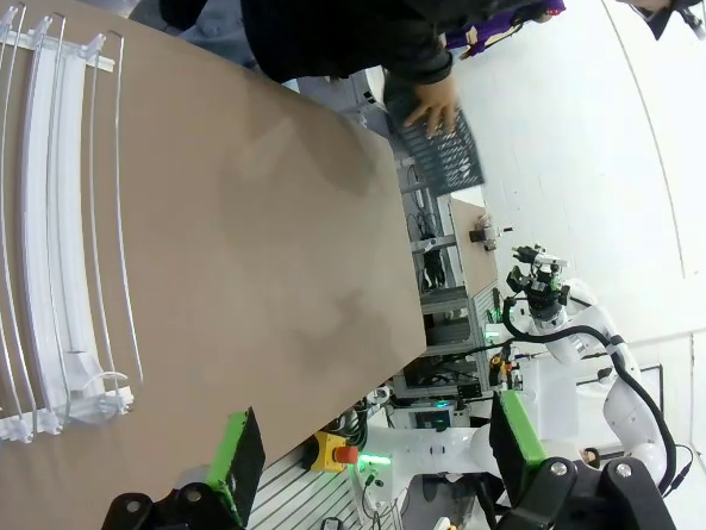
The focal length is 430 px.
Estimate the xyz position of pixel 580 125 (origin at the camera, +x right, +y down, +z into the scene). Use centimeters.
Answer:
(212.7, -132.0, 353.5)

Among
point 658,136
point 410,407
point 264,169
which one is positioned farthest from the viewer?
point 658,136

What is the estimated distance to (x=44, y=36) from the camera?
0.312 meters

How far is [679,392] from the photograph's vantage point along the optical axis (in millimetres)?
3282

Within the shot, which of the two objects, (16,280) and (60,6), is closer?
(16,280)

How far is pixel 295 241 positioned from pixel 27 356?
0.460 metres

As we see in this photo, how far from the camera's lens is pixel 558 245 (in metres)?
3.795

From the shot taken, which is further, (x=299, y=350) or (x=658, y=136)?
(x=658, y=136)

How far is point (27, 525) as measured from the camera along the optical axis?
9.64 inches

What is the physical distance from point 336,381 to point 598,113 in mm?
3918

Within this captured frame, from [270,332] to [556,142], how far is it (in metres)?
3.896

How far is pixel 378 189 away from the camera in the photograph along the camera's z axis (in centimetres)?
103.4

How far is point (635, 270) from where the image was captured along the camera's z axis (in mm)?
3449

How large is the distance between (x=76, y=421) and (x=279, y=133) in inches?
21.11

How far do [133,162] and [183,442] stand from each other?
31.6cm

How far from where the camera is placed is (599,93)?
339.4 centimetres

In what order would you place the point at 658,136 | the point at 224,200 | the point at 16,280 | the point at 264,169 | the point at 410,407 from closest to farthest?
1. the point at 16,280
2. the point at 224,200
3. the point at 264,169
4. the point at 410,407
5. the point at 658,136

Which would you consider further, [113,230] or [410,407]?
[410,407]

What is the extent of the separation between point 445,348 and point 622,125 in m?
2.728

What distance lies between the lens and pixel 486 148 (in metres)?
4.018

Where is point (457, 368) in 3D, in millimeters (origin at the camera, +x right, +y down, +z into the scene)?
(701, 691, 2780)

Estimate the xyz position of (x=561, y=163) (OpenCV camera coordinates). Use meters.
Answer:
(1.956, -0.963, 3.681)

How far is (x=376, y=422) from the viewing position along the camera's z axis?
1.065 meters
